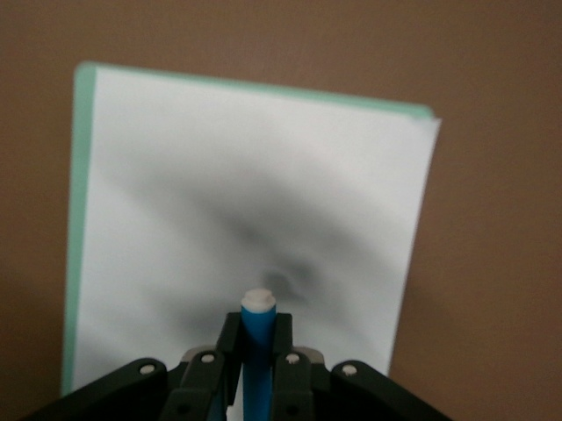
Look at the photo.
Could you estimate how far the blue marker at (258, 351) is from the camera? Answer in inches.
Its depth is about 5.8 in.

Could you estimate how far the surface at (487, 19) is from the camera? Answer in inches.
Its depth is about 7.9 in.

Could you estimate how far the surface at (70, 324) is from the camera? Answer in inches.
Its depth is about 8.9 in.

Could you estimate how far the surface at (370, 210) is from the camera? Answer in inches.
Its depth is about 8.5 in.

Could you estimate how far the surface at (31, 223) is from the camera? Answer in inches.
Its depth is about 8.6 in.

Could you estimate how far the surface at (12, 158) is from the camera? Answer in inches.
Its depth is about 8.4 in.

